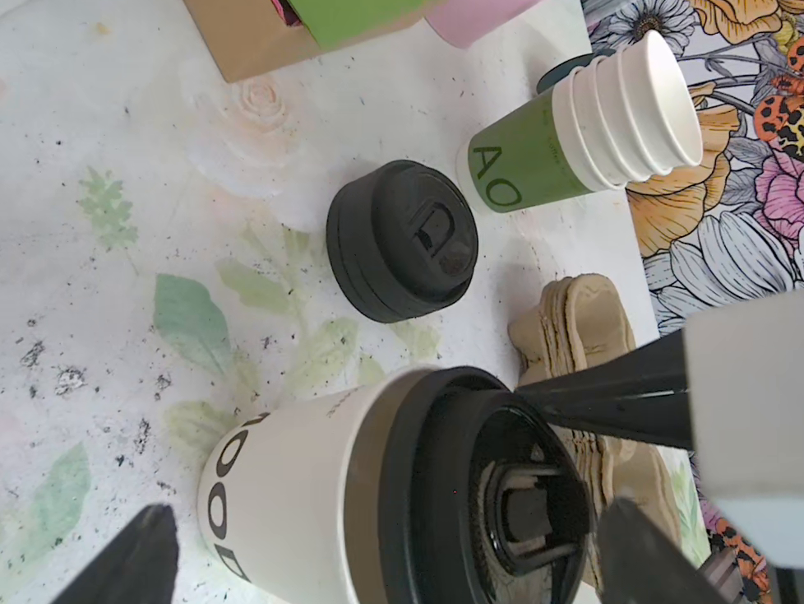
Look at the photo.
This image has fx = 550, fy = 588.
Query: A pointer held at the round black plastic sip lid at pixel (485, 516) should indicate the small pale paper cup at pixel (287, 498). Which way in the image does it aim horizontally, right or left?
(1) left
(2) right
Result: (1) left
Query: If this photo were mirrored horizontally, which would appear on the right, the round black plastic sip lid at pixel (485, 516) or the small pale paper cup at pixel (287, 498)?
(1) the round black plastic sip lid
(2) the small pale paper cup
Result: (2) the small pale paper cup
